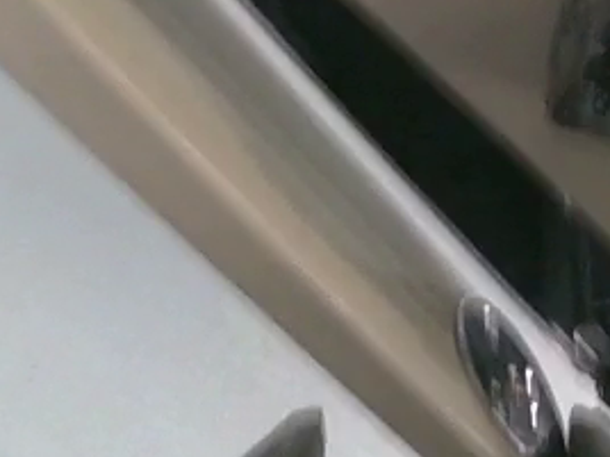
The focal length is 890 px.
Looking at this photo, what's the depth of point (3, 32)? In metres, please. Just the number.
0.094
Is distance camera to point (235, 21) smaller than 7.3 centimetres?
Nope
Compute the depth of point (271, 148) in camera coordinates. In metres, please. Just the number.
0.103
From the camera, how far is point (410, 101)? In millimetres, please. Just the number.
103
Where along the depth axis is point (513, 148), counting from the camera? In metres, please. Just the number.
0.099
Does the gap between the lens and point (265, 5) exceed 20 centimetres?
Nope
